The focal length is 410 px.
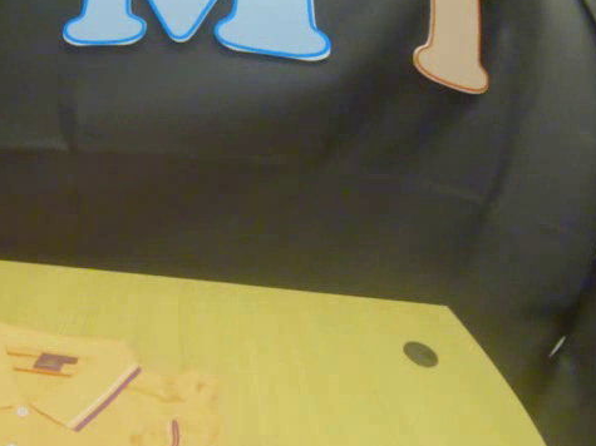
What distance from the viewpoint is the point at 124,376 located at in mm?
313

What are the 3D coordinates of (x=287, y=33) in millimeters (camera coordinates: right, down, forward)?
(14, -294, 500)

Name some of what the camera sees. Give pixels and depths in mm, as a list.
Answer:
- wooden table (339,360): 448 mm

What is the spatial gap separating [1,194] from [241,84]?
38.3cm

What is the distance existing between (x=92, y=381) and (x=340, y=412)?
0.25 m

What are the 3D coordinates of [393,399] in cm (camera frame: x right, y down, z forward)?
(12.2, 20.8, 40.5)

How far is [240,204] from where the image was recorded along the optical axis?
556 millimetres

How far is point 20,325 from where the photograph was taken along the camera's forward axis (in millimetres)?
343

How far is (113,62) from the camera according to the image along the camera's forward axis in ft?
1.50

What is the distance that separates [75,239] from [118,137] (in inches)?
7.15

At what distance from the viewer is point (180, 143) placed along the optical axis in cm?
50.9

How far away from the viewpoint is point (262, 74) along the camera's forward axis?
51.0 centimetres

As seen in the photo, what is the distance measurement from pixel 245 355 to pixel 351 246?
0.28 metres

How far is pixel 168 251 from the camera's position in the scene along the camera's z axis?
0.55 meters

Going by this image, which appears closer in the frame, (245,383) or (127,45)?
(245,383)

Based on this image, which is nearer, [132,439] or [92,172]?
[132,439]

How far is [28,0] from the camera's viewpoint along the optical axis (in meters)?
0.39

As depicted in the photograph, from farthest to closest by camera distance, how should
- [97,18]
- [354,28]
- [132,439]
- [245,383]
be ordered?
1. [354,28]
2. [97,18]
3. [245,383]
4. [132,439]
